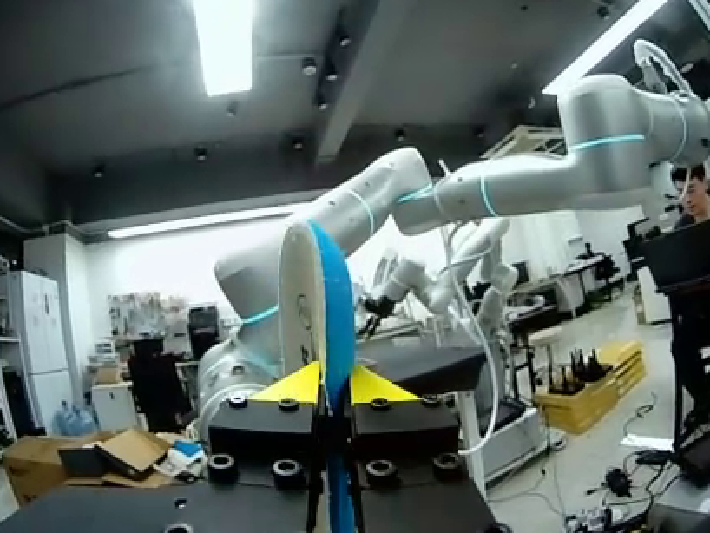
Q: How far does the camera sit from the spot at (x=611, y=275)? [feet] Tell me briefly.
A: Estimated at 16.9 ft.
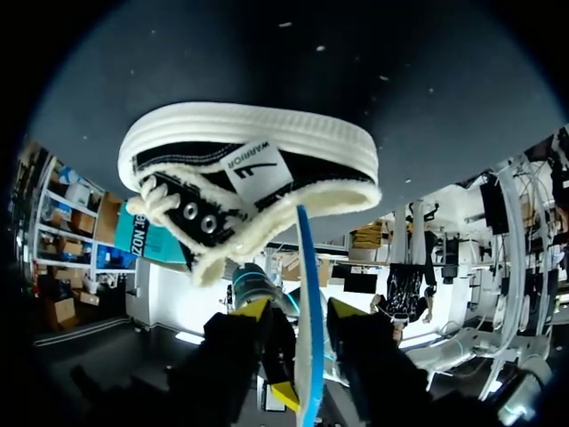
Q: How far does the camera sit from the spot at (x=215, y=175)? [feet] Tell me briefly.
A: Estimated at 0.4 ft.
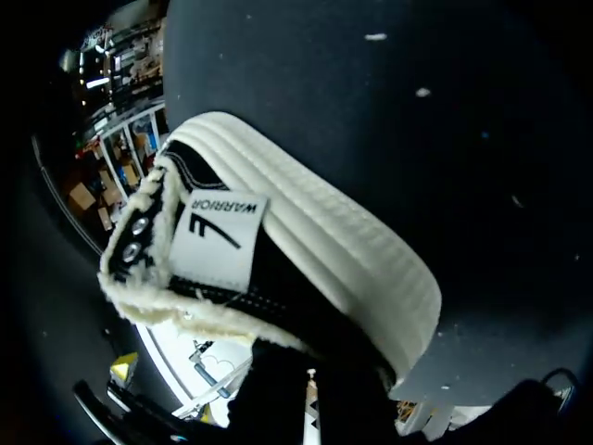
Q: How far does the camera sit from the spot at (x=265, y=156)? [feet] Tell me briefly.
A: Estimated at 0.3 ft.
